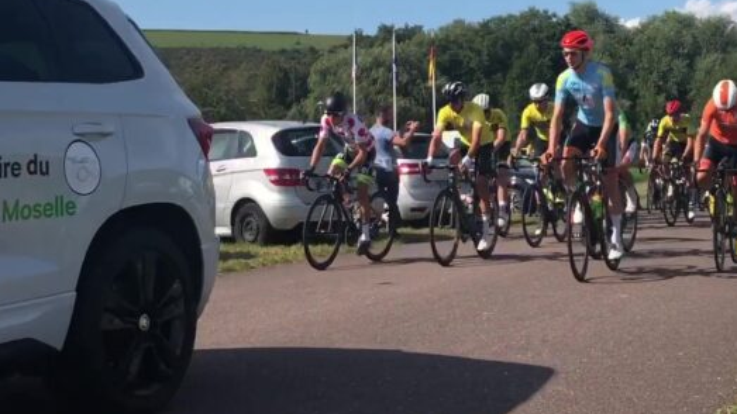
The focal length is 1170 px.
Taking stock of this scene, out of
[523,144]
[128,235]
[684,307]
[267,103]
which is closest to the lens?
[128,235]

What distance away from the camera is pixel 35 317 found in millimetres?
4613

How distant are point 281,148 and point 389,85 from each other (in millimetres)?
65375

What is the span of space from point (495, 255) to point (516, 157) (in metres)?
2.18

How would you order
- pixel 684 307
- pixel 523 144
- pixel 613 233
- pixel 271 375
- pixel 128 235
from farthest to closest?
pixel 523 144
pixel 613 233
pixel 684 307
pixel 271 375
pixel 128 235

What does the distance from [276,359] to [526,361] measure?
1416 millimetres

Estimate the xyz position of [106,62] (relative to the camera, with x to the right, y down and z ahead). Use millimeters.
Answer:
(-1157, -642, 5294)

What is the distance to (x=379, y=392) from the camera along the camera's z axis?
19.1 ft

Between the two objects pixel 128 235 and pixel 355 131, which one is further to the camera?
pixel 355 131

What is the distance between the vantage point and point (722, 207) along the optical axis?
11130 millimetres

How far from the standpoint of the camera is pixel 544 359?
259 inches

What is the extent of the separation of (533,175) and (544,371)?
9326mm

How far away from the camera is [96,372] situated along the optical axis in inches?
193

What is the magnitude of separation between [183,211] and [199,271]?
0.30 m

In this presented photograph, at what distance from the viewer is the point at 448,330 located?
757 cm

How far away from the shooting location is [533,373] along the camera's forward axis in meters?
6.20

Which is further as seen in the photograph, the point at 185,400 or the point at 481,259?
the point at 481,259

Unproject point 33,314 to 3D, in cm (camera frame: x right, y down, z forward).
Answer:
(-127, 41, 459)

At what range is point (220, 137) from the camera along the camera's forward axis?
49.9ft

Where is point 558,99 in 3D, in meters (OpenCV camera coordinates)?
(1.70, -0.97, 10.38)

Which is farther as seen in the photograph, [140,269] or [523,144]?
[523,144]

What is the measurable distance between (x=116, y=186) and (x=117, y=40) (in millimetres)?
806

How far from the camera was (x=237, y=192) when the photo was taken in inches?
576
